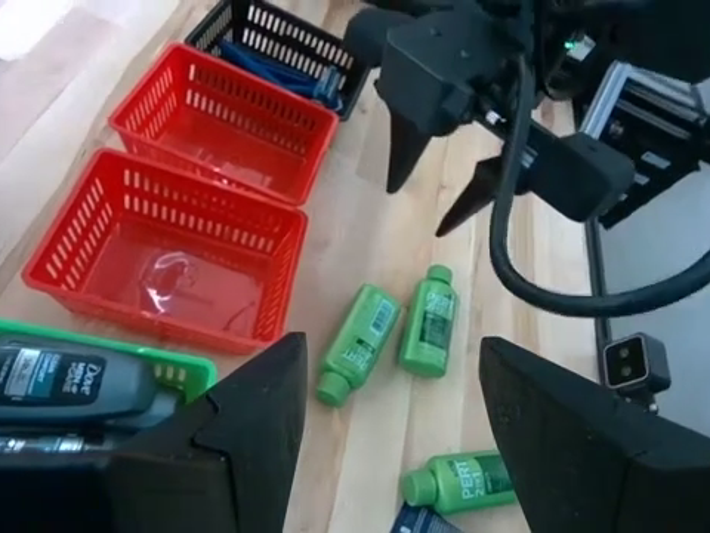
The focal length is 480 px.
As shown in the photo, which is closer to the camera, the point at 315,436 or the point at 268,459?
the point at 268,459

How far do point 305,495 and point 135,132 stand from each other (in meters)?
0.279

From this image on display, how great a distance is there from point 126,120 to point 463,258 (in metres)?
0.314

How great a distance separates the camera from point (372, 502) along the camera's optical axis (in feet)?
1.066

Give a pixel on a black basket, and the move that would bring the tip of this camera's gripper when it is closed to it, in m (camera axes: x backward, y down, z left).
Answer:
(289, 45), offset (-0.383, -0.248, 0.077)

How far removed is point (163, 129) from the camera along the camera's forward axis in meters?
0.415

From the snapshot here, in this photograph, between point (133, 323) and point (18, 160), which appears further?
point (18, 160)

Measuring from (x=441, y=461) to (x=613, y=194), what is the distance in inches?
8.25

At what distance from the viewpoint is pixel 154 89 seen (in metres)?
0.384

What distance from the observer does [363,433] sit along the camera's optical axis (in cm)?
34.7

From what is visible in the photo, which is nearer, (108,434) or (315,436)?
(108,434)

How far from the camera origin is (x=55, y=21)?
439 millimetres

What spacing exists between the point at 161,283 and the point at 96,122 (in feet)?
0.534

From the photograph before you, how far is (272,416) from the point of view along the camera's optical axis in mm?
76

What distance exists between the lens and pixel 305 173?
1.347ft

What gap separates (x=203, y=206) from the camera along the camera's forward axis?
1.172ft

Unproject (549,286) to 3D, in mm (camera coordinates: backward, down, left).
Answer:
(-484, 20, -196)

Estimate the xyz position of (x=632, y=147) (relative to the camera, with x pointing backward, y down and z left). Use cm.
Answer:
(-72.7, -18.1, -42.1)
